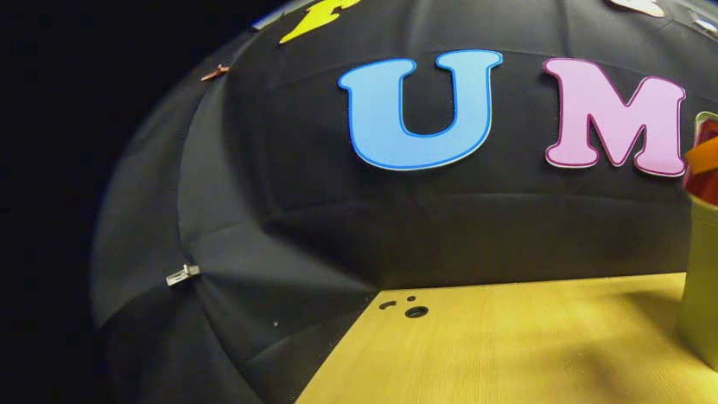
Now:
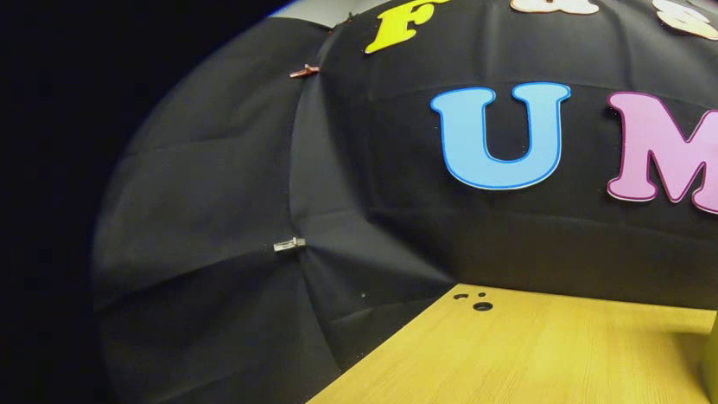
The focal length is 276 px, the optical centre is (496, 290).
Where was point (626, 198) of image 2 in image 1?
[567, 165]
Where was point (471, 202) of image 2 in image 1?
[386, 191]
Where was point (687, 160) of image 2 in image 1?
[627, 123]
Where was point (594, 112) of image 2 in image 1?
[528, 79]
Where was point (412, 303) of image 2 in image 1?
[333, 322]
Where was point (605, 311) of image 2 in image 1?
[557, 294]
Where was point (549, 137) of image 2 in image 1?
[477, 105]
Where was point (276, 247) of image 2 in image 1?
[170, 281]
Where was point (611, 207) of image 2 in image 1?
[550, 176]
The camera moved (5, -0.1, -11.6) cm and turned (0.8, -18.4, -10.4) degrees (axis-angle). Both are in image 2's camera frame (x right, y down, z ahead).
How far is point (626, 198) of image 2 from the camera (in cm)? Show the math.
In image 1: (567, 165)
Lens distortion: too large to triangulate
Depth ≈ 55.2 cm
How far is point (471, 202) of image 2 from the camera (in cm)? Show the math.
In image 1: (386, 191)
Lens distortion: too large to triangulate
Depth ≈ 66.9 cm
